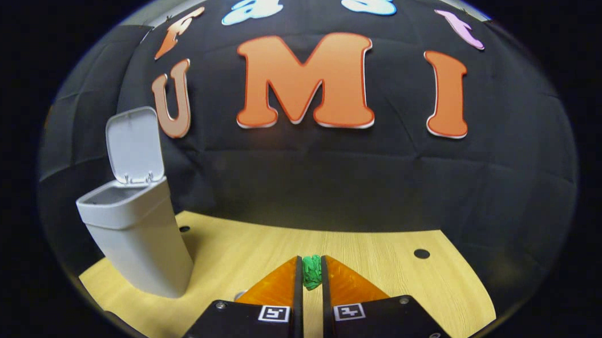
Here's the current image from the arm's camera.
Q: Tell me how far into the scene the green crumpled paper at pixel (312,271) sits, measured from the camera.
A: It's 11 cm away.
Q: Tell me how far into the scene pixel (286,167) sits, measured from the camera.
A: It's 47 cm away.
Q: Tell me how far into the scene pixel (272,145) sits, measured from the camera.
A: It's 45 cm away.
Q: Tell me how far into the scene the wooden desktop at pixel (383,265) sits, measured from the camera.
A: It's 36 cm away.
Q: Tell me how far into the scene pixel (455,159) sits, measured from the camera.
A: It's 37 cm away.
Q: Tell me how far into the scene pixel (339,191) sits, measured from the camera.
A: It's 47 cm away.
